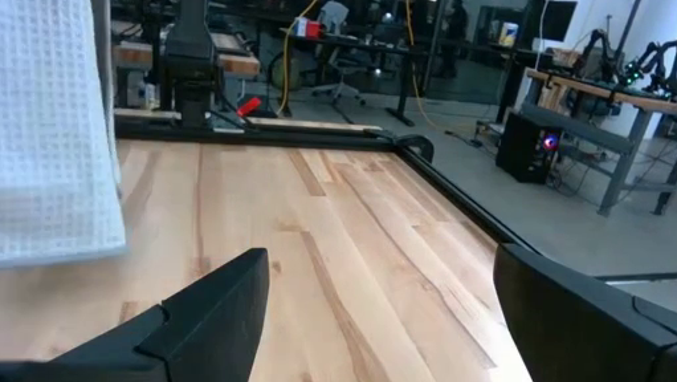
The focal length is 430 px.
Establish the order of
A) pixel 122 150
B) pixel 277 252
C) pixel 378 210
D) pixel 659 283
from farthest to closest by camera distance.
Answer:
pixel 659 283 > pixel 122 150 > pixel 378 210 > pixel 277 252

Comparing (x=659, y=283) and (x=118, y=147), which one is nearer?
(x=118, y=147)

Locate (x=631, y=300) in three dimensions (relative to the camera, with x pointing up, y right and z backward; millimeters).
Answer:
(-19, 51, -73)

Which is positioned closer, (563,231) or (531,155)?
(563,231)

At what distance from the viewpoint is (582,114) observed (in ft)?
11.797

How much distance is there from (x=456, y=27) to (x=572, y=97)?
153.6 centimetres

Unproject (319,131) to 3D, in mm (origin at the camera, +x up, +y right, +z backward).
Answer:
(113, -35, -830)

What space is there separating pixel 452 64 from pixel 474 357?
16.380 feet

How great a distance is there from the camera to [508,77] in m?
4.511

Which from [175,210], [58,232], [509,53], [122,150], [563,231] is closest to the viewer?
[58,232]

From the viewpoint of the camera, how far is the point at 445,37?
15.194 ft

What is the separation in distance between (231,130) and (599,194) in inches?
135.80

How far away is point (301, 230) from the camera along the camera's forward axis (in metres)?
0.490

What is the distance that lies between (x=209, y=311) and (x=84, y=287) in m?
0.340

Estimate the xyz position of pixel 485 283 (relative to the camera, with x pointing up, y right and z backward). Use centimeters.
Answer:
(-9.5, 15.2, -43.9)

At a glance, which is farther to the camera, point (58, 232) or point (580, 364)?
point (58, 232)

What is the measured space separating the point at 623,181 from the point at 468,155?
131.8 centimetres

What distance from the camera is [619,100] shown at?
292.1cm

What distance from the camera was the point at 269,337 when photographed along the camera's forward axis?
326 millimetres

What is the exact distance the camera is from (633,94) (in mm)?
2939

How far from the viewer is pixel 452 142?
442.0 centimetres

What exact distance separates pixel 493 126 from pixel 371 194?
4343 millimetres

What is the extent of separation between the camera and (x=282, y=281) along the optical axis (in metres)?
0.395
